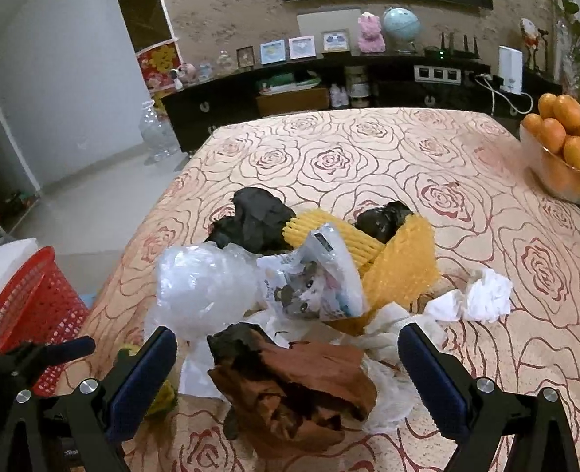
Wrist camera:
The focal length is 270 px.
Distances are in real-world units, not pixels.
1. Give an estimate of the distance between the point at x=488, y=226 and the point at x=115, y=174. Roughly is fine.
The vector from the point at x=488, y=226 to the point at x=115, y=174 has a length of 229 cm.
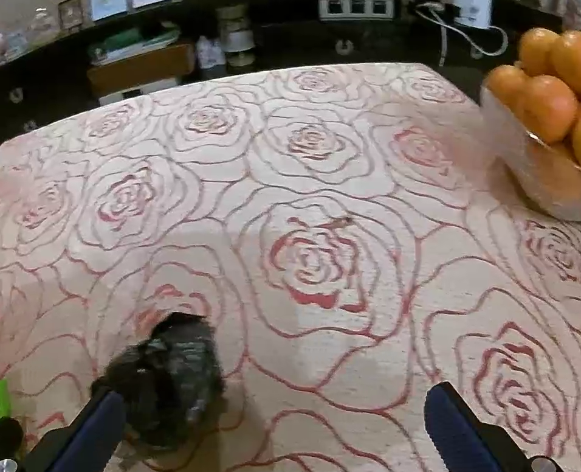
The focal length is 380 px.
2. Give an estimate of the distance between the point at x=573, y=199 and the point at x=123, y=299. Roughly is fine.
The vector from the point at x=573, y=199 to the point at x=123, y=299 has a length of 31 cm.
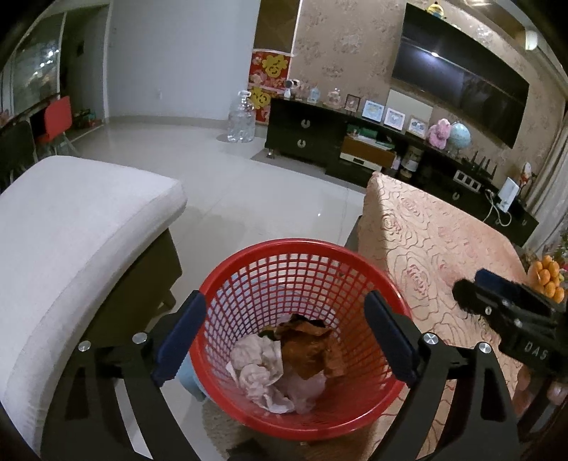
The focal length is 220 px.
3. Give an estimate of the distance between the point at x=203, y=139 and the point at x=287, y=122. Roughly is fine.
The vector from the point at x=203, y=139 to the point at x=287, y=122 has a length of 79 cm.
